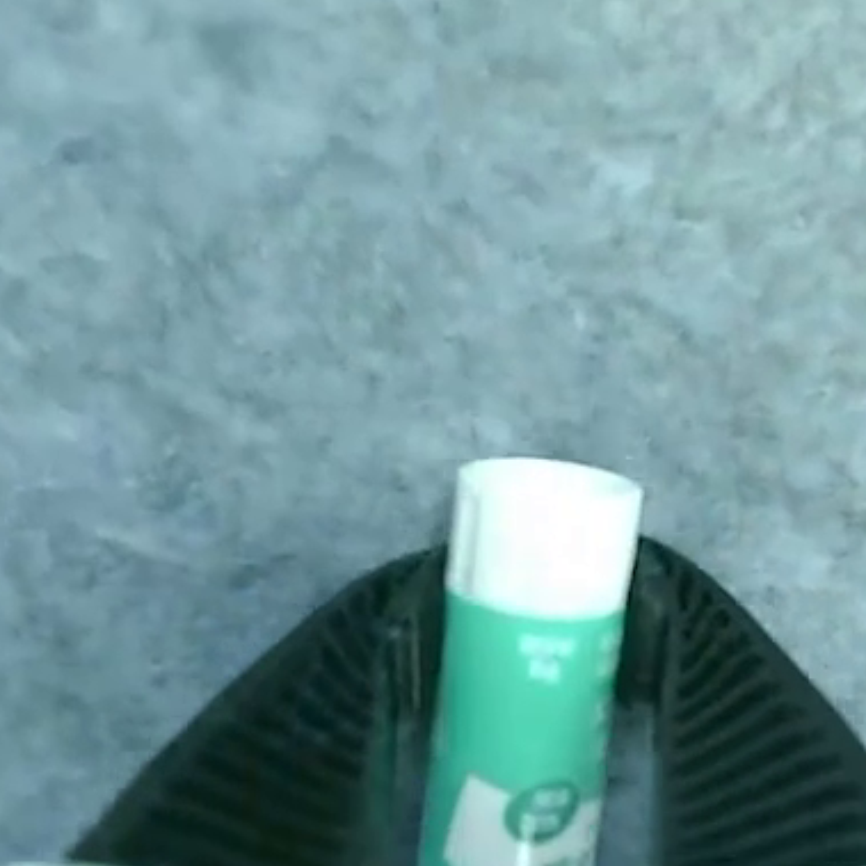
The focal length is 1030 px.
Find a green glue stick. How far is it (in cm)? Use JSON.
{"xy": [526, 716], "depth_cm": 10.8}
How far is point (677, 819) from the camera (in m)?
0.086
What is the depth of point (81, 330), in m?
0.126
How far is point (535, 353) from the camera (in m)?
0.124
